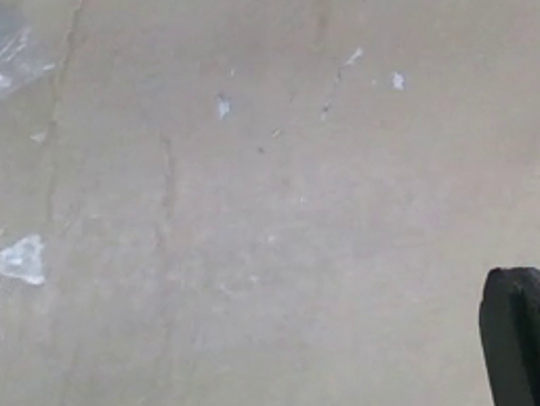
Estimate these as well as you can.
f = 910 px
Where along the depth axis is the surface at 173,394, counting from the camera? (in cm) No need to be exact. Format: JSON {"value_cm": 34}
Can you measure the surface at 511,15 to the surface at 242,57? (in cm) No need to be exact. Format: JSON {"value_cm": 12}
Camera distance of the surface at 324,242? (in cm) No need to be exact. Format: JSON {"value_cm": 35}
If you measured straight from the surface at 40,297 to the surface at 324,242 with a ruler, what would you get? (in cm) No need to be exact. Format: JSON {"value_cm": 11}
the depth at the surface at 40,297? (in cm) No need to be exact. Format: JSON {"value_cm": 31}
